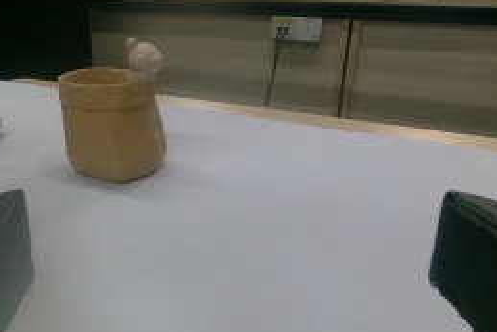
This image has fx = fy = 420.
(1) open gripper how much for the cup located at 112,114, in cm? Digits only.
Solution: 7.5
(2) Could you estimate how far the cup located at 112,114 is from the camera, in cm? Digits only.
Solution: 31.2
